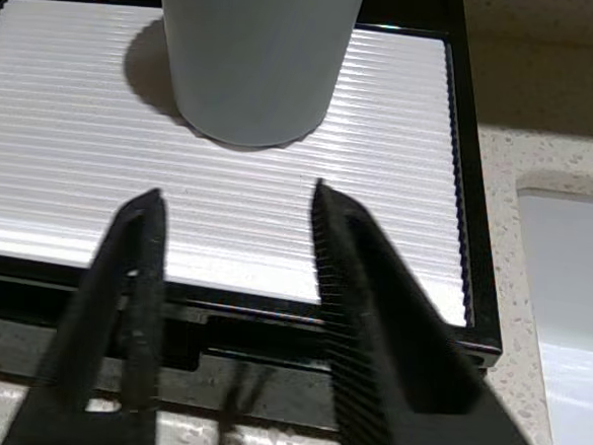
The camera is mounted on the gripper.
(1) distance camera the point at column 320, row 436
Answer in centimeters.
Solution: I'd say 24.2 cm.
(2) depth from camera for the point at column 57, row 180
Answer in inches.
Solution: Roughly 8.6 in from the viewpoint.
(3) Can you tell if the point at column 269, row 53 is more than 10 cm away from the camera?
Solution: yes
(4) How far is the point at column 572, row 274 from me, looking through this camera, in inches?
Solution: Roughly 15.2 in.
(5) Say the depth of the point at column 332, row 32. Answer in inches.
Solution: 8.3 in, roughly.
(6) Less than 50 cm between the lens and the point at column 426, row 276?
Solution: yes
